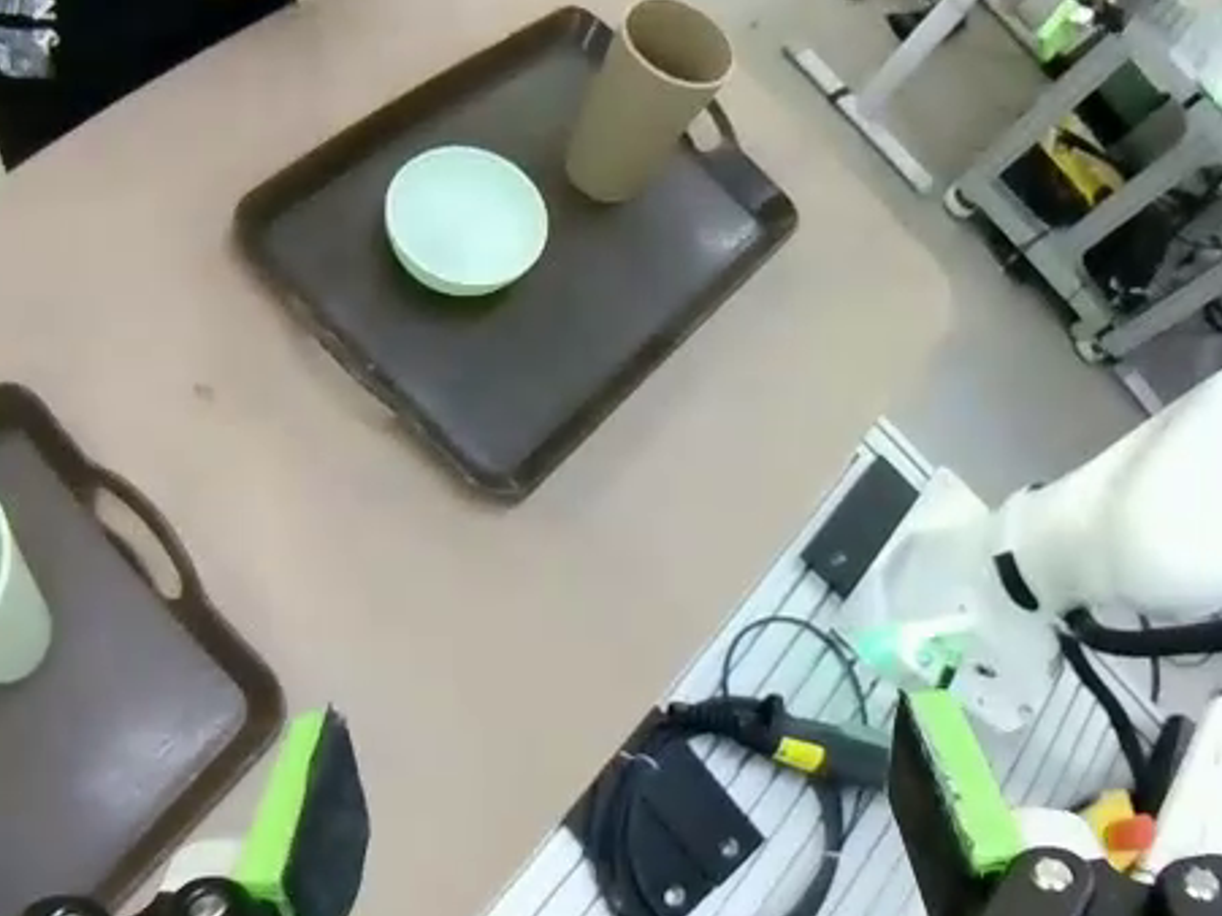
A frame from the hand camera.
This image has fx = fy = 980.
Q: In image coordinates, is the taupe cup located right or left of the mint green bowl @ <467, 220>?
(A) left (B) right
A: B
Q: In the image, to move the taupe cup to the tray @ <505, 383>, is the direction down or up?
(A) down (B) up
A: A
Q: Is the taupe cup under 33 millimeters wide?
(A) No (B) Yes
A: A
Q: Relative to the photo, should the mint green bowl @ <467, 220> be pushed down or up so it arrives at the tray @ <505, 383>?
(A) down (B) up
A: A
